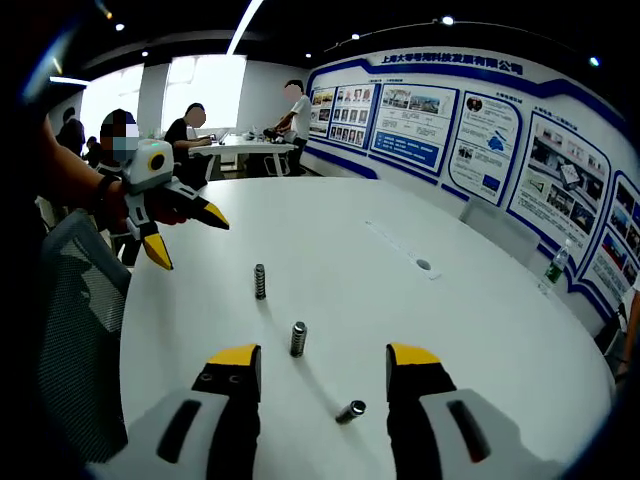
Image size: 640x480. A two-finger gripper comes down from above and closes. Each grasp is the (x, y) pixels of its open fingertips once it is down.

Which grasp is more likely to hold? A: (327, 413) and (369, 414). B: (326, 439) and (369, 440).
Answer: A

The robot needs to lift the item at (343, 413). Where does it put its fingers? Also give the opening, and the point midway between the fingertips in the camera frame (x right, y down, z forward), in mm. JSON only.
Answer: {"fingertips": [[336, 401], [361, 427]], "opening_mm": 38, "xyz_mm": [23, 157, 153]}

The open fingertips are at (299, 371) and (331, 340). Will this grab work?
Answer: No

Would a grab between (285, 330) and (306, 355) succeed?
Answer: Yes

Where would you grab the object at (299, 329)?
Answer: [[288, 349], [308, 333]]

